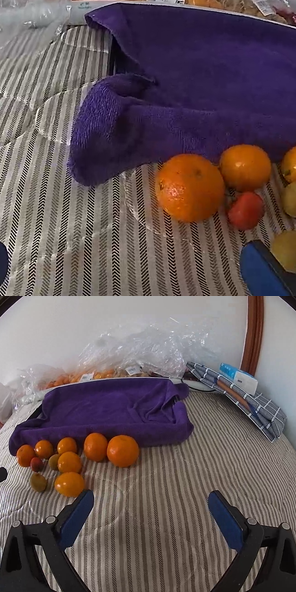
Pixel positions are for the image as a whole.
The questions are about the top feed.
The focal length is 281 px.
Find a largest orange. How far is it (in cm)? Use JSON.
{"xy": [191, 188], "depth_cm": 14.9}
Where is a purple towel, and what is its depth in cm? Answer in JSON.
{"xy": [221, 83], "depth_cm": 25.3}
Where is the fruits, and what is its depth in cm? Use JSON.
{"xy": [289, 192], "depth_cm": 16.3}
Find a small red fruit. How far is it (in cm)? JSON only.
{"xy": [246, 209], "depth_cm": 15.2}
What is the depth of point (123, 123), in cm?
17.3
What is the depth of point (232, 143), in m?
0.184
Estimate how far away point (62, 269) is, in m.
0.145
